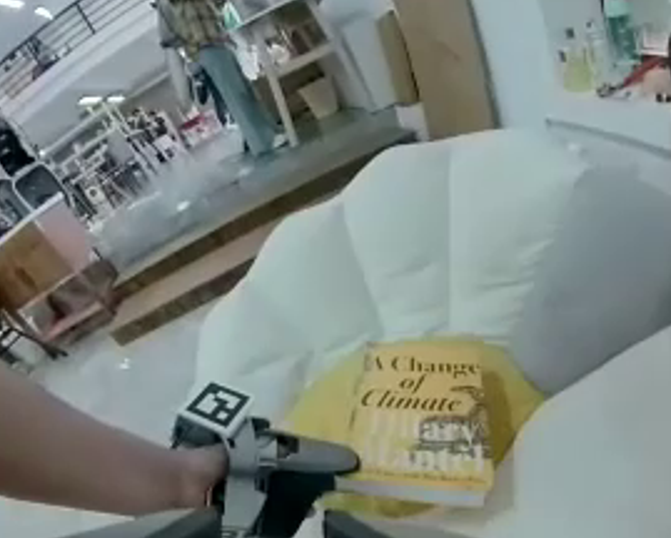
Input: Using depth, how far is the spot at (355,63) from the book at (432,417) in m?
Output: 2.02 m
Input: Guess how far the book at (432,417) is from the lens. (in m)
Output: 0.46 m
Input: Distance from camera: which is greater, the spot at (355,63) or the spot at (38,260)?
Output: the spot at (355,63)
Input: camera to the spot at (66,245) distance pls
(in m)
Output: 1.76 m
Input: What's the z-distance of the spot at (597,88) from the camera in m?
Output: 0.91 m
Input: How much farther than the spot at (367,198) is the spot at (130,265) from the camera in m?
Output: 1.24 m
